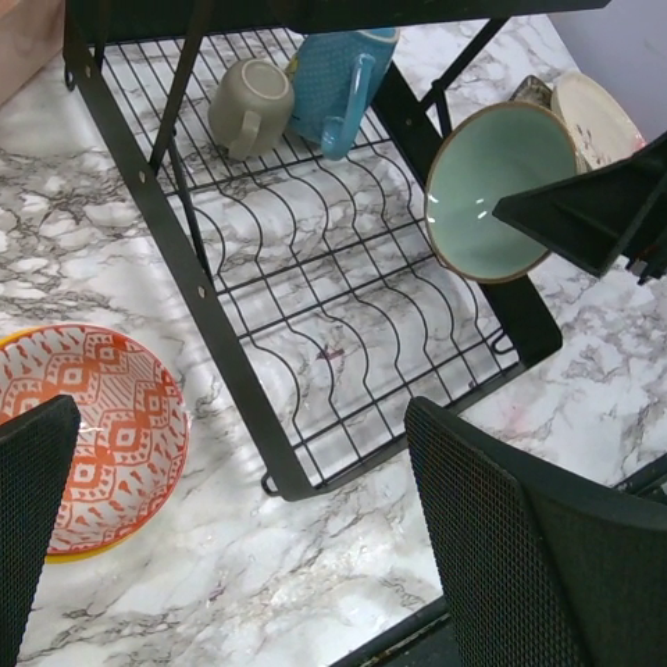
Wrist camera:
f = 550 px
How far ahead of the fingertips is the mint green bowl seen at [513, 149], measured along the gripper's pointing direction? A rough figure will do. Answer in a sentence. Along where the gripper points, the separation between its tips and the mint green bowl seen at [513, 149] is 26 centimetres.
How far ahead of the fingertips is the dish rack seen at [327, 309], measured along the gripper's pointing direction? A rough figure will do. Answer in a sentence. Along where the gripper points, the separation between its tips and the dish rack seen at [327, 309] is 24 centimetres.
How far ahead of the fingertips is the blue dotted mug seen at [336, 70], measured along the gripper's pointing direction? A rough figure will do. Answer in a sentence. Along where the gripper points, the separation between its tips and the blue dotted mug seen at [336, 70] is 36 centimetres.
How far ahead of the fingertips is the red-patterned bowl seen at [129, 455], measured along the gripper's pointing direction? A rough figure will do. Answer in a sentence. Along where the gripper points, the separation between its tips and the red-patterned bowl seen at [129, 455] is 7 centimetres.
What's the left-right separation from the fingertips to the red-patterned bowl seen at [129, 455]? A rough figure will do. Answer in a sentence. Centering the tool tip on the red-patterned bowl seen at [129, 455] calls for a sideways translation of 7 centimetres left.
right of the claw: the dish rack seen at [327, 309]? yes
